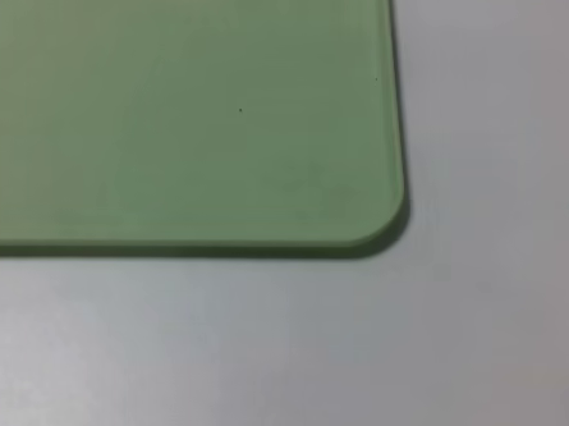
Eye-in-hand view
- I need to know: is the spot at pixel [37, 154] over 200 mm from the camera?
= Yes
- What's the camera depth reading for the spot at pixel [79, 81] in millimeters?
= 438
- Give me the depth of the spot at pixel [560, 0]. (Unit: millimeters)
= 472
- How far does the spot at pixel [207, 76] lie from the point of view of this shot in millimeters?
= 441
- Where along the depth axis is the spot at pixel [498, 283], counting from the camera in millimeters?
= 385
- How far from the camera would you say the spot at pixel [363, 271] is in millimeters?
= 387
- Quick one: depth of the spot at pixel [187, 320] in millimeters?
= 373
